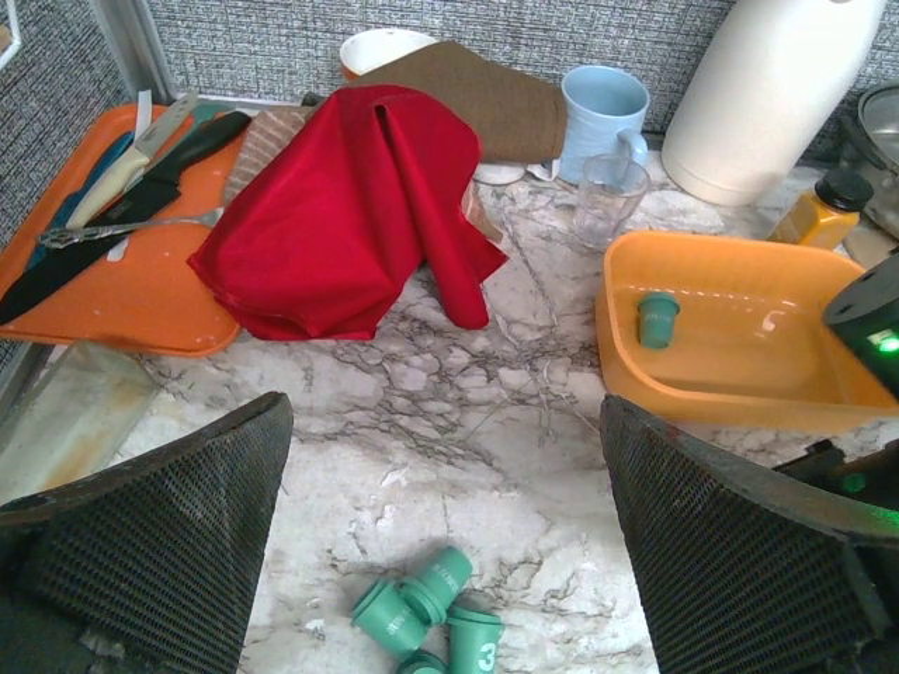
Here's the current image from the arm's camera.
The remaining forward travel before the fingers are even with the lone capsule at pixel column 656, row 318 is 230mm.
With respect to the fingers, the red cloth at pixel column 344, row 211 is located on the left.
Distance from the fingertips to the orange cutting board at pixel column 142, row 301: 408mm.
The sideways correction needed to align the end effector with the lone capsule at pixel column 656, row 318 is 183mm to the right.
